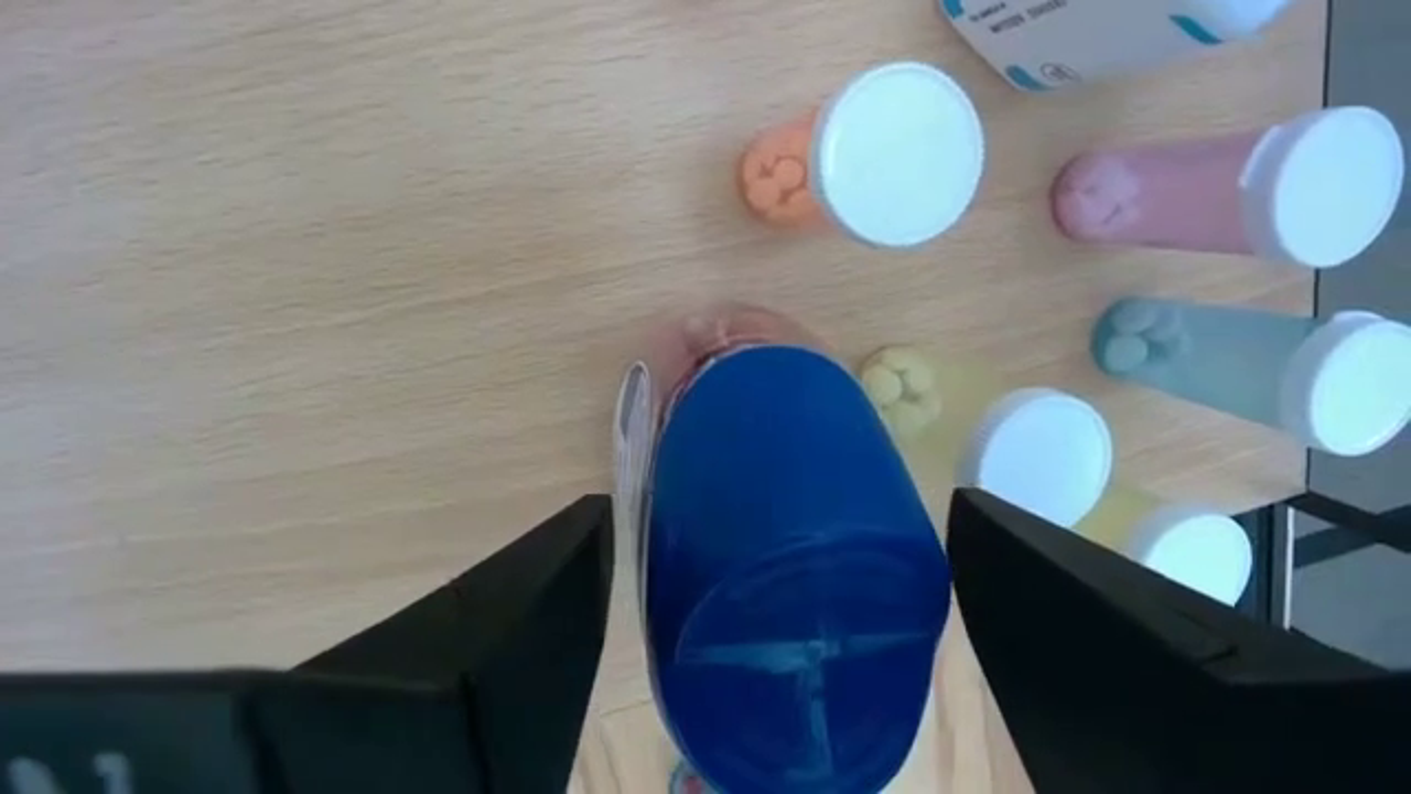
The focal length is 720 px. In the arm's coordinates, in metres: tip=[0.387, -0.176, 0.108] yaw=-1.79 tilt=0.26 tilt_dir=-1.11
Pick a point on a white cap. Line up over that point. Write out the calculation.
White cap: at (898, 135)
Going straight down, the gripper lands at: (785, 521)
Gap right in the image ≈ 0.017 m
Gap up in the image ≈ 0.057 m
Image right, in the arm's axes = (cos(yaw), sin(yaw)) = (cos(-1.79), sin(-1.79)) = (-0.217, -0.976)
Image up, in the arm's axes = (-sin(yaw), cos(yaw)) = (0.976, -0.217)
Move = gap right · image right + gap up · image up = 0.017 · (-0.217, -0.976) + 0.057 · (0.976, -0.217) = (0.052, -0.029) m
Goal = tip + move = (0.387, -0.176) + (0.052, -0.029) = (0.439, -0.205) m
Length of the move = √(0.052² + (-0.029)²) = 0.060 m
Lined up before the move (within 0.02 m)? 0.060 ≥ 0.02, so no
